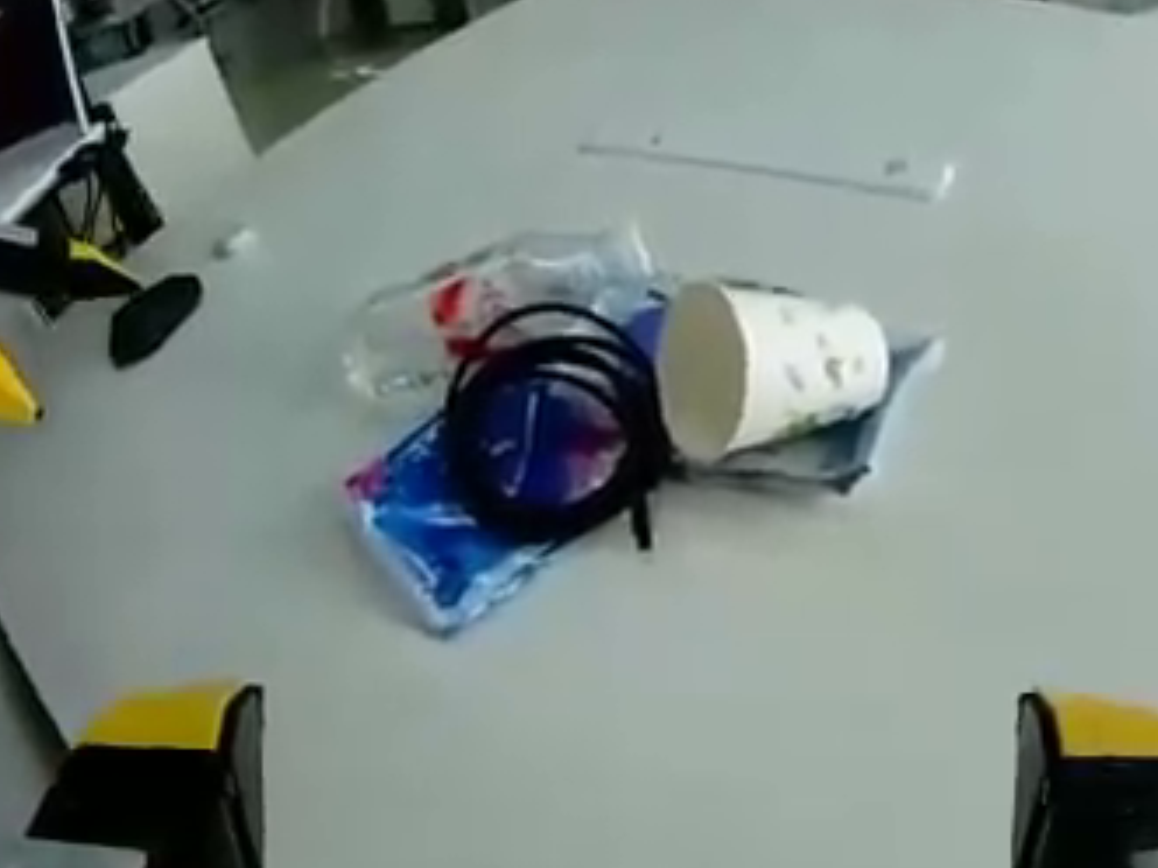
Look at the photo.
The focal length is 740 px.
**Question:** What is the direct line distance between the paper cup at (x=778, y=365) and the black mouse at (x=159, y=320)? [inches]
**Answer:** 19.7 inches

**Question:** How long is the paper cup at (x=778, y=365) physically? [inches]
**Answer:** 3.7 inches

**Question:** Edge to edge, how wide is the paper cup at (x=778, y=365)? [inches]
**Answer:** 2.5 inches

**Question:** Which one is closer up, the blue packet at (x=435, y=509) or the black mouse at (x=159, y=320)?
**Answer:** the blue packet

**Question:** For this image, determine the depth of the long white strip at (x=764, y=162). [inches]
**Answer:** 21.0 inches

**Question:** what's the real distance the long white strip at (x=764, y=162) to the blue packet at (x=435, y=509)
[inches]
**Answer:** 14.2 inches

